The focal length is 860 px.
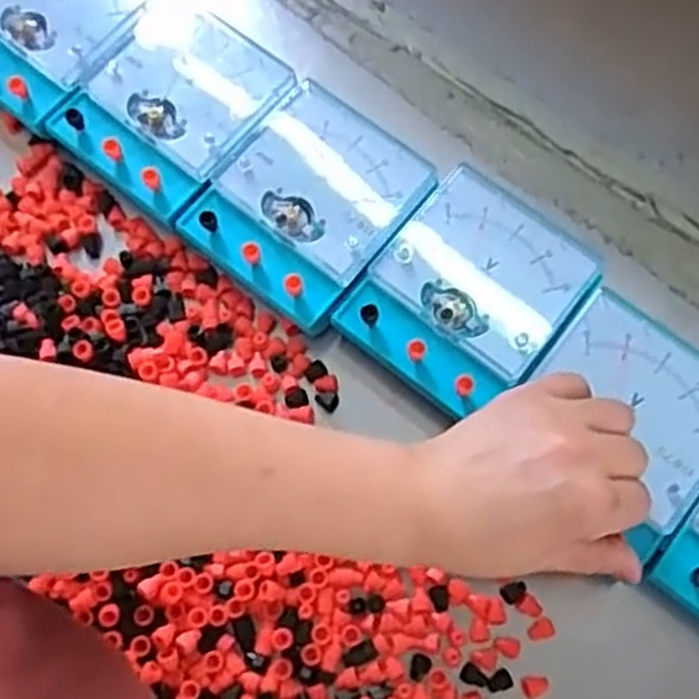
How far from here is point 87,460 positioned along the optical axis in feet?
0.971

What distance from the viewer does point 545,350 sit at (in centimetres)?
43.4

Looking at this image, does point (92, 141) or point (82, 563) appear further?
point (92, 141)

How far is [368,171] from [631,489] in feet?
0.733

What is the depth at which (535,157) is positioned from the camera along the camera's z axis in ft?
1.680

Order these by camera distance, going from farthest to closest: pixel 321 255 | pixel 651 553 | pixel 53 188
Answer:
pixel 53 188
pixel 321 255
pixel 651 553

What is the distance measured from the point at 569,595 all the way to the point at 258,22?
15.54 inches

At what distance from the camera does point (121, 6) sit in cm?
51.9

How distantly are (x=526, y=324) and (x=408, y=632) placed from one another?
167 mm

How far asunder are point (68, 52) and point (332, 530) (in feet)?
1.096

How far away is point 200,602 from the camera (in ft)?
1.440

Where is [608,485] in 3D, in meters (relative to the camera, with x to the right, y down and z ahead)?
(0.107, 0.056, 0.351)

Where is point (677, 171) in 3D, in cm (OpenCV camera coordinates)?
(19.8, -10.8, 50.6)

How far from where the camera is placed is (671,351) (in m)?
0.424

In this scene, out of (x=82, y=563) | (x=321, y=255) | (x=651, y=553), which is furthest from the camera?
(x=321, y=255)

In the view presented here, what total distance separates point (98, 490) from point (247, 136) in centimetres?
25.3

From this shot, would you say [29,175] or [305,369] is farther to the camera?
[29,175]

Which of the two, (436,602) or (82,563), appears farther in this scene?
(436,602)

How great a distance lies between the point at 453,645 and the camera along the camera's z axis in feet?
1.406

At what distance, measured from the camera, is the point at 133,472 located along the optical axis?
1.008ft

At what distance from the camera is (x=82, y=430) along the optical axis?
296mm

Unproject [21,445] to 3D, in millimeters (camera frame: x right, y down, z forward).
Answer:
(-105, 30, 281)

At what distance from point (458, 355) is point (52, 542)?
0.719 feet
